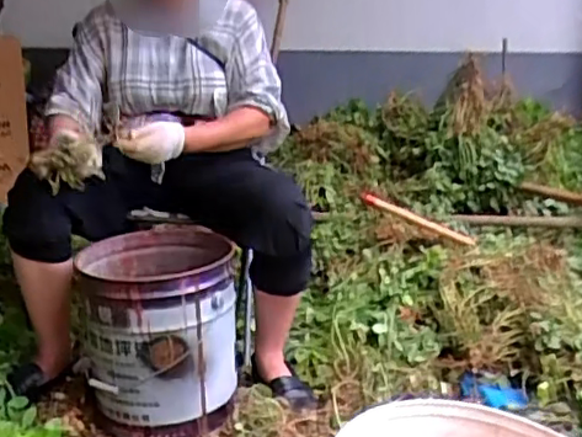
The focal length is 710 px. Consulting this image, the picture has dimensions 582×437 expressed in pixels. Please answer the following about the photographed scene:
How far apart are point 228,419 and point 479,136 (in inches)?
54.25

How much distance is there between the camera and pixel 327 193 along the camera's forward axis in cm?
228.7

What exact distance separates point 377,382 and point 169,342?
1.537 ft

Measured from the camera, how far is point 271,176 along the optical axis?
1.364 meters

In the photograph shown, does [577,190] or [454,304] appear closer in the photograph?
[454,304]

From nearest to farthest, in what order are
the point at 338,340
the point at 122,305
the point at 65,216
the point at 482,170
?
1. the point at 122,305
2. the point at 65,216
3. the point at 338,340
4. the point at 482,170

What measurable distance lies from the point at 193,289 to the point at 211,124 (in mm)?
364

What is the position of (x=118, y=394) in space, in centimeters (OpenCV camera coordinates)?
(-30.3, 30.9, 124.3)

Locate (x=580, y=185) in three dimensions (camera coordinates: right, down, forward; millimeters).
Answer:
(922, -106, 2243)

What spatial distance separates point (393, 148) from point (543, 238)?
676 millimetres

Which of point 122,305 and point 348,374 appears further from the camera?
point 348,374

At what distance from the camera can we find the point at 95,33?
5.294ft

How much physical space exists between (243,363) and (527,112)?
1335 mm

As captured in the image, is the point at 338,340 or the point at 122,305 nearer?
the point at 122,305

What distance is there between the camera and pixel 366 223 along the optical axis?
2.115 meters

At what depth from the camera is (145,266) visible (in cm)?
143.4

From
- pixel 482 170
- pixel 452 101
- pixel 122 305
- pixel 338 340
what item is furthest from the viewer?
pixel 452 101

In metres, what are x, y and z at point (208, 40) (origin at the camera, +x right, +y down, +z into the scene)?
(-0.176, -0.380, 1.502)

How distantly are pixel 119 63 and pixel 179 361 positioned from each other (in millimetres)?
671

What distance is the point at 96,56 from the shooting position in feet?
5.315

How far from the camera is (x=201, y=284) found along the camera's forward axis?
3.914ft

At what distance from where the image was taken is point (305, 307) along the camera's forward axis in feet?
5.578

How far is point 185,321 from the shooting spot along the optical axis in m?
1.205
